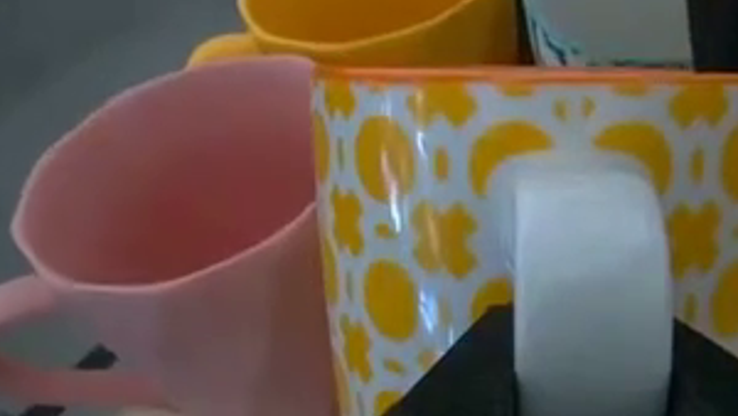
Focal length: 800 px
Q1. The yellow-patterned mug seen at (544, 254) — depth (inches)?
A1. approximately 3.3 inches

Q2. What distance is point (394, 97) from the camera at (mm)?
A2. approximately 107 millimetres

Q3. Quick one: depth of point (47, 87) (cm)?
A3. approximately 258.7 centimetres

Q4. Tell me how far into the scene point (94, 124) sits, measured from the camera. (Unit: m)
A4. approximately 0.234 metres

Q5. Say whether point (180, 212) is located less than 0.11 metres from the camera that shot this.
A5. no

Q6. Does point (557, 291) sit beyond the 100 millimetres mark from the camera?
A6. no

